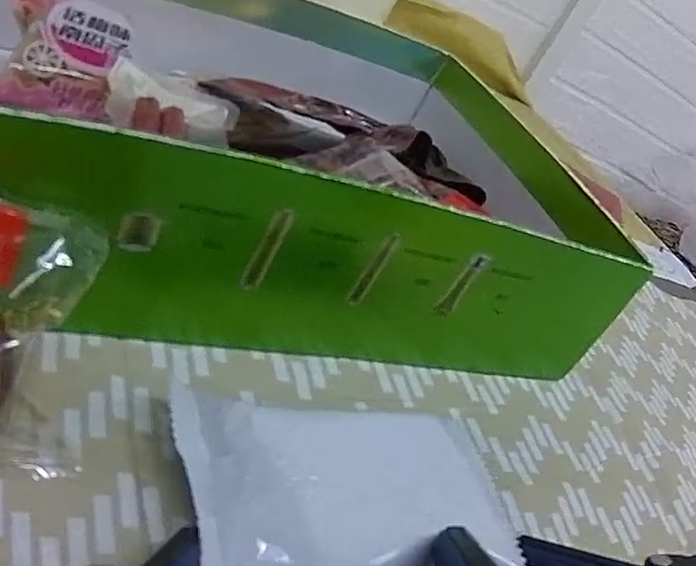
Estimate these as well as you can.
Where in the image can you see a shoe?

Not in view

distance camera pixel 384,408
I need it in millimeters.

233

Is pixel 99,452 out past 70 mm from the camera?

Yep

